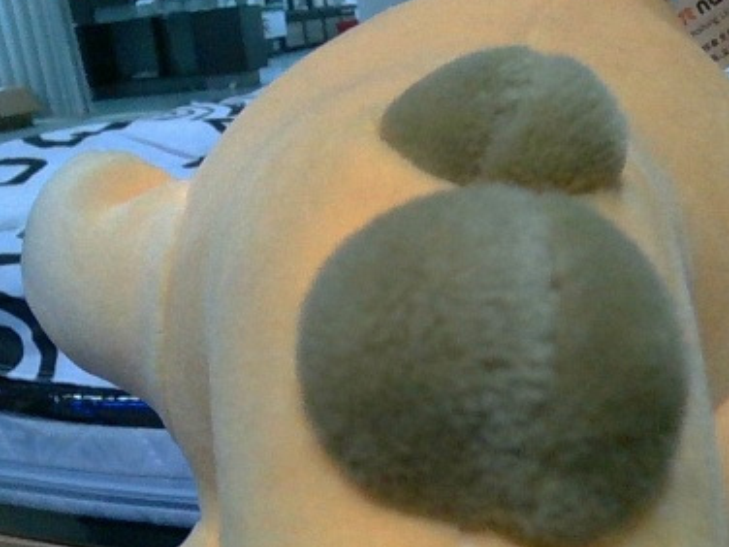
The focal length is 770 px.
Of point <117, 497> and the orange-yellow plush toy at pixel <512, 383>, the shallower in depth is the orange-yellow plush toy at pixel <512, 383>.
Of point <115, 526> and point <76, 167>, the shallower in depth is point <76, 167>.
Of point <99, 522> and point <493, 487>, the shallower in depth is point <493, 487>.
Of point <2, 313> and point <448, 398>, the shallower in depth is point <448, 398>.
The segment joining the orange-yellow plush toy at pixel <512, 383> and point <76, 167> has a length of 0.123 metres.
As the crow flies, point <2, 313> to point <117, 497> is 0.103 metres.
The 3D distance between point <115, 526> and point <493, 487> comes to 0.341 metres.
